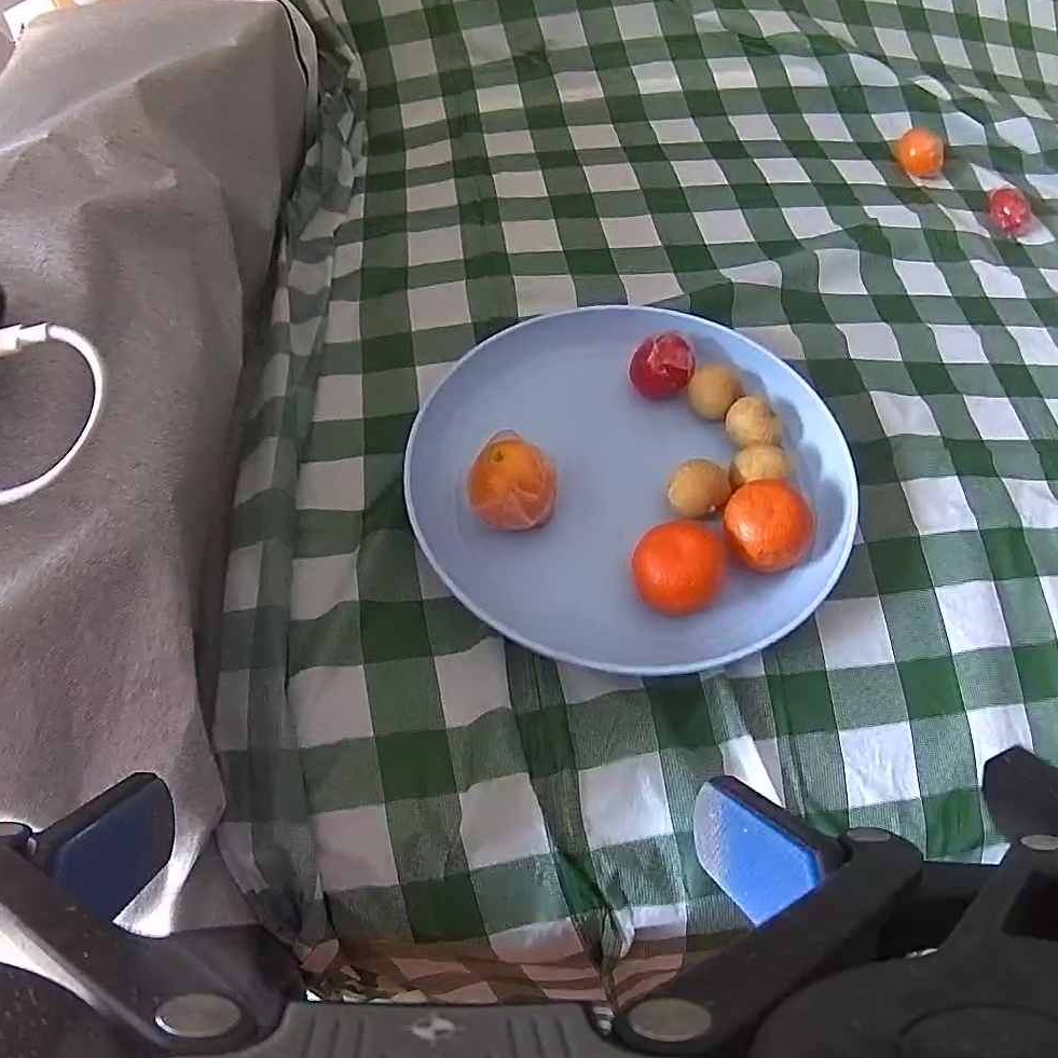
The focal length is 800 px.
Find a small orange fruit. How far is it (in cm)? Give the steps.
Position in the image: (681, 557)
Endpoints: (678, 521), (678, 614)
Apparent size = 614 - 521 = 93 px
Real size ≈ 3.7 cm
Depth = focal length * real size / apparent size = 800 * 3.7 / 93 = 31.8 cm
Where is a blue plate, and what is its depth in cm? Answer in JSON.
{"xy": [555, 586], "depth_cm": 32.9}
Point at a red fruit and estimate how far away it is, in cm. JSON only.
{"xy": [663, 362], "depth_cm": 35.8}
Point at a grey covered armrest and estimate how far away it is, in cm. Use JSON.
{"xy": [16, 659], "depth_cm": 21.1}
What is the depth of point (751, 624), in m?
0.302
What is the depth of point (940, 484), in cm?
33.3
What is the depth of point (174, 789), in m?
0.235
